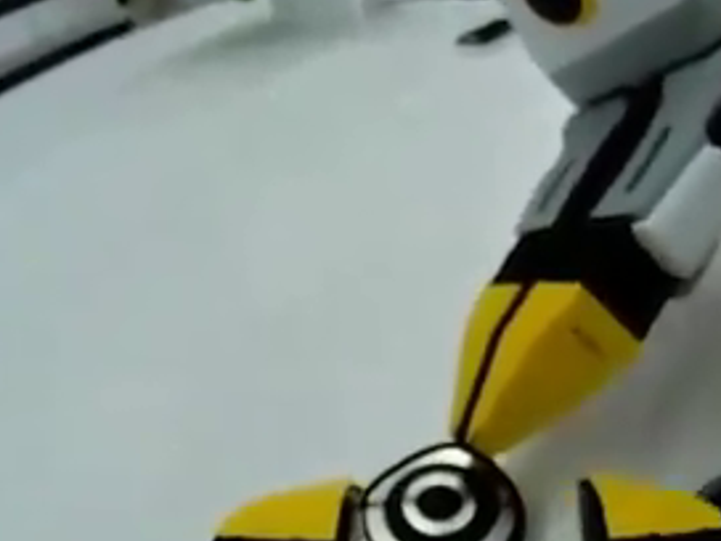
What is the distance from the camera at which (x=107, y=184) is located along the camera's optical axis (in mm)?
412

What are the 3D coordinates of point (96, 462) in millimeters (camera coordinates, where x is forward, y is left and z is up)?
(195, 105, -75)

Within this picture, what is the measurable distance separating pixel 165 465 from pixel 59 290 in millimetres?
161

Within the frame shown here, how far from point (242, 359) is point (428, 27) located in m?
0.574

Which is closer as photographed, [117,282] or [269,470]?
[269,470]

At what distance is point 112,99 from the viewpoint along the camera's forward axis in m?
0.636

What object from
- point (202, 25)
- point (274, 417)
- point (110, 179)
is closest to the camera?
point (274, 417)

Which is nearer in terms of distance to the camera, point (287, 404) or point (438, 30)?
point (287, 404)

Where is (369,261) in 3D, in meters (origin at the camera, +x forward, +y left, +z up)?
(0.274, -0.004, 0.004)

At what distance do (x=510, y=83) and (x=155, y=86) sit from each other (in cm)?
43.6

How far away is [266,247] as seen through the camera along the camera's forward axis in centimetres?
29.9

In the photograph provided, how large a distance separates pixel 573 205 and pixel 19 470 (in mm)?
237

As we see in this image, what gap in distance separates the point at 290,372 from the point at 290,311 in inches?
1.52

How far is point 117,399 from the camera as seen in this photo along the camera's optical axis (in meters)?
0.223

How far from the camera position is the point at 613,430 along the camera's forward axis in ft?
0.562

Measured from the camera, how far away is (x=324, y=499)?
0.338ft

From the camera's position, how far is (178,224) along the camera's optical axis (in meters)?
0.338

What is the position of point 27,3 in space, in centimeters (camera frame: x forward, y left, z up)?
(211.5, 164.1, 117.9)

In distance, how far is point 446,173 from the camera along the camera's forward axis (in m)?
0.336

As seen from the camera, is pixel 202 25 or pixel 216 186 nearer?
pixel 216 186

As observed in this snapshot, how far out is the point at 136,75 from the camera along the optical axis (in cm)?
72.4

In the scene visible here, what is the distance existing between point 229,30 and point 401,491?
0.887 meters

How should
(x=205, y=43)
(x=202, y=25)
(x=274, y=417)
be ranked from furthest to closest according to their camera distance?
(x=202, y=25)
(x=205, y=43)
(x=274, y=417)
